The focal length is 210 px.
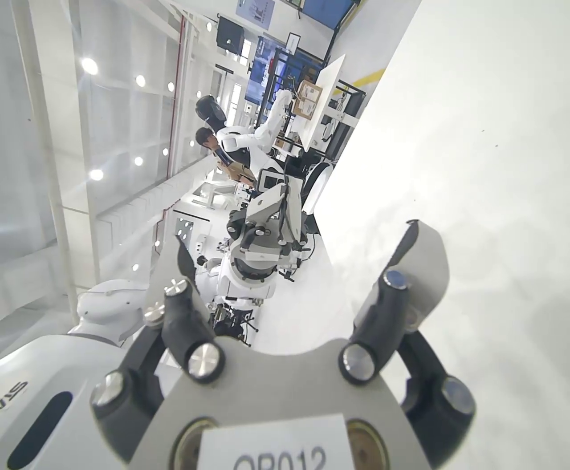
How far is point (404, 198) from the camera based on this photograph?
28.5cm

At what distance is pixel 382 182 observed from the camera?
13.49 inches

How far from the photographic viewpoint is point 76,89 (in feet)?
9.110

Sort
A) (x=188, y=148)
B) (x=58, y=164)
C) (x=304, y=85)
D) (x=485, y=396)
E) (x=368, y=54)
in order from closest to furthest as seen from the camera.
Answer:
(x=485, y=396)
(x=304, y=85)
(x=368, y=54)
(x=58, y=164)
(x=188, y=148)

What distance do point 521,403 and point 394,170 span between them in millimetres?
282

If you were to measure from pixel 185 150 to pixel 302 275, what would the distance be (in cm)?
517.7

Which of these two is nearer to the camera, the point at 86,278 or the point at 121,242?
the point at 86,278

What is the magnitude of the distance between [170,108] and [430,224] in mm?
6334

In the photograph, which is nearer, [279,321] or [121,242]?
[279,321]

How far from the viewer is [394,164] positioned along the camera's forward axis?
32.7cm

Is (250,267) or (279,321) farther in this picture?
(279,321)

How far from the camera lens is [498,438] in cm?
13.1

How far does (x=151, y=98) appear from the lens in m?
4.256

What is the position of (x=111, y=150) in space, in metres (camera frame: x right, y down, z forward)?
(-3.499, -1.458, 3.884)

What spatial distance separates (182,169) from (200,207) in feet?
4.553

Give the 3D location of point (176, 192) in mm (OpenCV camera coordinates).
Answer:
(-3059, -879, 5408)

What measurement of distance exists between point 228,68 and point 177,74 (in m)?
1.212

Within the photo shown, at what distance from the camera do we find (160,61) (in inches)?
163.83

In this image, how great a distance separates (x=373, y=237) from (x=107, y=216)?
212.01 inches

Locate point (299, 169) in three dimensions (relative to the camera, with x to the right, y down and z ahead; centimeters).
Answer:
(15.5, -73.7, 272.4)

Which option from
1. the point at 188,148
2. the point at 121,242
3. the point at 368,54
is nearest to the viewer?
the point at 368,54

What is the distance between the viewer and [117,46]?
3.355 m

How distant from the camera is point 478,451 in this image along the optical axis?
13.8 cm
